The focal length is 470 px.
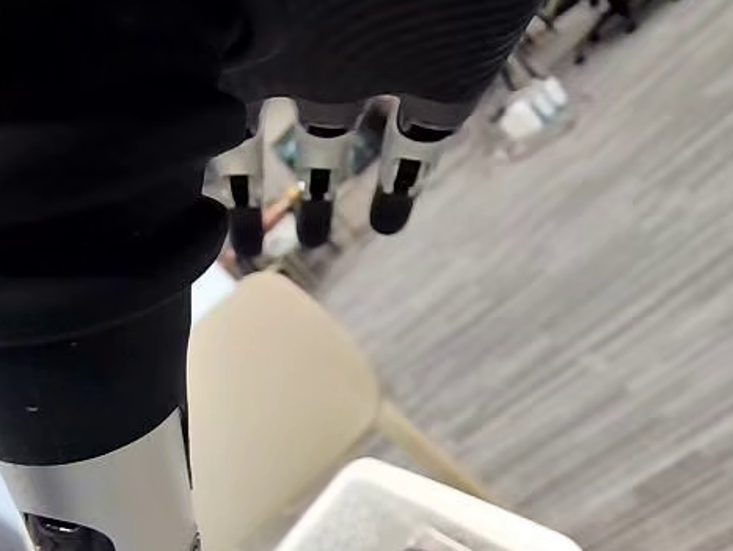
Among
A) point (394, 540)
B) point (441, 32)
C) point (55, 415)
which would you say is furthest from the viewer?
point (394, 540)

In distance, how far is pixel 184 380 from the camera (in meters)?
0.07

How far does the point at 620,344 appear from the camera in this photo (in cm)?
119.1

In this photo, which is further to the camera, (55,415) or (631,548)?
(631,548)

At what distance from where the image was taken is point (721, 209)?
4.263ft

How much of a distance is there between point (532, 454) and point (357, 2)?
3.951ft

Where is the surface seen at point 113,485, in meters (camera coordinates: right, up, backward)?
(-0.037, -0.030, -0.064)

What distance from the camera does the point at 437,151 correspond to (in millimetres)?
143

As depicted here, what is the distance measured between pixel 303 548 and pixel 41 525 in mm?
376

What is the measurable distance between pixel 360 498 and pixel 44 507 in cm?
38.4

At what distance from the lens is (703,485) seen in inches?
30.91

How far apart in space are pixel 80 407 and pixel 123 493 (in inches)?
0.69

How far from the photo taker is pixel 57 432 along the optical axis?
57mm

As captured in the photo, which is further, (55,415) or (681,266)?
(681,266)

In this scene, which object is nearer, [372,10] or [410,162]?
[372,10]

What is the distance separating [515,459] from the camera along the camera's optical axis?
114.7 centimetres

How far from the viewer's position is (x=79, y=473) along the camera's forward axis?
2.37 inches

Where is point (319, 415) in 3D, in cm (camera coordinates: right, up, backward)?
(-4.4, -12.8, -42.5)

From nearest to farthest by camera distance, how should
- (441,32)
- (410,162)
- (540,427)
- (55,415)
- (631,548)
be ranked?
(55,415), (441,32), (410,162), (631,548), (540,427)

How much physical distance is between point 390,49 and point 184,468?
0.254 feet

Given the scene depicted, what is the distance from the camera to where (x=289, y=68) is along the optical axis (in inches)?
3.04

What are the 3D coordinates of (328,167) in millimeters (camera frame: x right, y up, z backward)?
(-13, 35, -158)

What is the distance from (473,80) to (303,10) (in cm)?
4.1
